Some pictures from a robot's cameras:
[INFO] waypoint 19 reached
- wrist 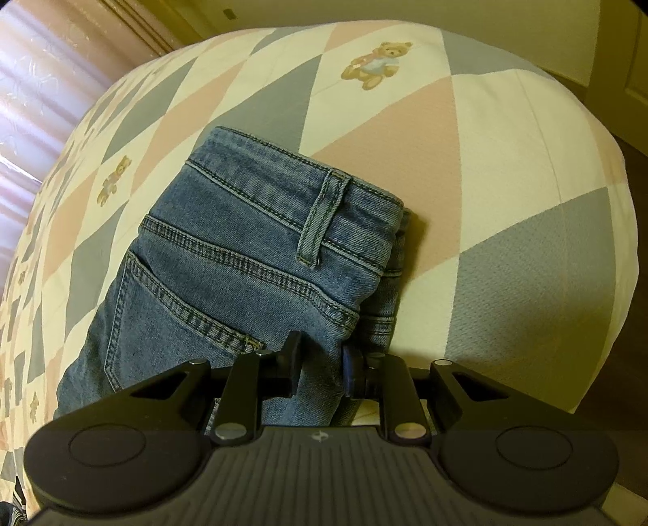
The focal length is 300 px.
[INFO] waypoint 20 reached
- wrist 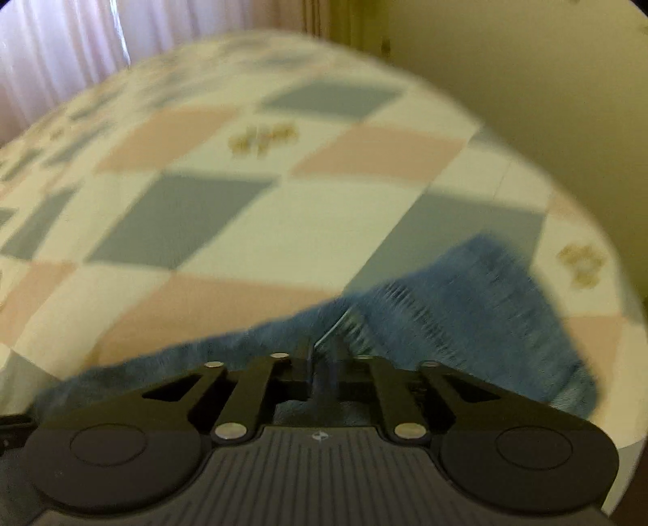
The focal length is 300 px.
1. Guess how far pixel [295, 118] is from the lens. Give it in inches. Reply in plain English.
13.0in from the camera.
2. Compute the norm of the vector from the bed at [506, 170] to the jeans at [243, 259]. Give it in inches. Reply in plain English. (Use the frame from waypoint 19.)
It comes to 6.2in.
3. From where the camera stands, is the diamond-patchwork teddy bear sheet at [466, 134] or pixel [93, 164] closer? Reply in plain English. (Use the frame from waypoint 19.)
The diamond-patchwork teddy bear sheet at [466, 134], it seems.
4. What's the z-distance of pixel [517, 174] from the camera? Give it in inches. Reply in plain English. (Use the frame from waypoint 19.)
The camera is 5.4in from pixel [517, 174].
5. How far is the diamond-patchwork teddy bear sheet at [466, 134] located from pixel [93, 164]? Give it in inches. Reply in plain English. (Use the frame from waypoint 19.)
Looks like 21.0in.
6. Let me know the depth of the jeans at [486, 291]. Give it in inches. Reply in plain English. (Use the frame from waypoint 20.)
The jeans at [486, 291] sits about 5.6in away.
